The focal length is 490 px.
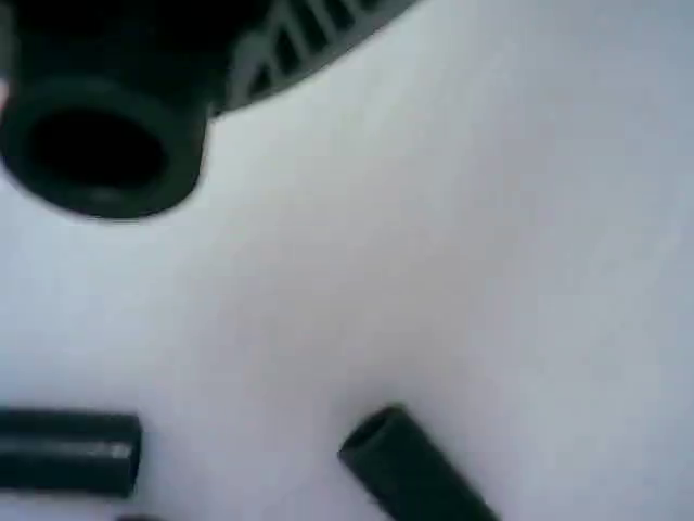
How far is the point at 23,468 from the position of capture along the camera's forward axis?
0.20 metres

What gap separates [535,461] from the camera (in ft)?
0.78

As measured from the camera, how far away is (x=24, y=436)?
0.20m

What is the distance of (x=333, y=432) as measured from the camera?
0.23m

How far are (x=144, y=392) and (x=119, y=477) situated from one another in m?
0.04

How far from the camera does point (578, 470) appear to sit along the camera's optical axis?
24.0cm

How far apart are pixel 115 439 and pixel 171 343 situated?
0.05m

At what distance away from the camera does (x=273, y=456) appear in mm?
227

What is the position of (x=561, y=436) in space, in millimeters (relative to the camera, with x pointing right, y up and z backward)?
(108, -90, -243)

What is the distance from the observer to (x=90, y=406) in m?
0.22

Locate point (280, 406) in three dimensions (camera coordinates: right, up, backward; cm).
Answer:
(-2.8, -7.2, -23.2)

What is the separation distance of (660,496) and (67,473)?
0.902 ft

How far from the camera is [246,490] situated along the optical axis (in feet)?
0.73

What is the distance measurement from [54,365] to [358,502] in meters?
0.15
